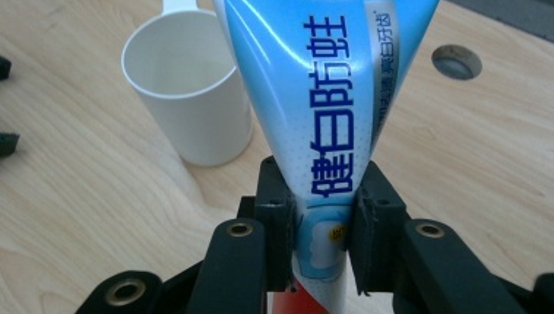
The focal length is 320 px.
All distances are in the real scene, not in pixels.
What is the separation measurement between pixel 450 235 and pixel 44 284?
26.6cm

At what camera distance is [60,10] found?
37.3 cm

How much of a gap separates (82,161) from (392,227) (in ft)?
0.924

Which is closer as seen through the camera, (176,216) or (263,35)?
(263,35)

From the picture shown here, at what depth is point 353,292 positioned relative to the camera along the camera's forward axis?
0.218 metres

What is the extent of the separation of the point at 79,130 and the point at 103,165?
51 mm

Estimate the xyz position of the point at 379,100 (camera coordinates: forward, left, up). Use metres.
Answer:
(0.072, -0.024, 0.013)

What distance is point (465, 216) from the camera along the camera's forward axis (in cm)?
23.8

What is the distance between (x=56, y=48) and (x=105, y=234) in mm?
228

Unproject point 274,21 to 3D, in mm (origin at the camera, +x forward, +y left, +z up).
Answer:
(68, 1, 29)

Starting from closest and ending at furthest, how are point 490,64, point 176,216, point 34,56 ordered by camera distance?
point 176,216 → point 490,64 → point 34,56

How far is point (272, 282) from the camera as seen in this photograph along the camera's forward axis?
80 mm

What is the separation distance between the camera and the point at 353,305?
21.3 cm

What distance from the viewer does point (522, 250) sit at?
224 mm

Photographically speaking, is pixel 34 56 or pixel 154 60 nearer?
pixel 154 60

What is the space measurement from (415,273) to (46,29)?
0.441m

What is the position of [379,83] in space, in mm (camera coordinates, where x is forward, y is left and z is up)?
(71, -23, 17)

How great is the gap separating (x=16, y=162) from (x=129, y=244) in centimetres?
13.4

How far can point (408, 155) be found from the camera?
0.265m

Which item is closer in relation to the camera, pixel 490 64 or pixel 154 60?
pixel 154 60

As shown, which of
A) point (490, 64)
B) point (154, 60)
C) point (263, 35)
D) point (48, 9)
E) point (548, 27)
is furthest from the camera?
point (548, 27)

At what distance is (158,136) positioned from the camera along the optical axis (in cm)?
28.6

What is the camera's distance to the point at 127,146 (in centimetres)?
28.4
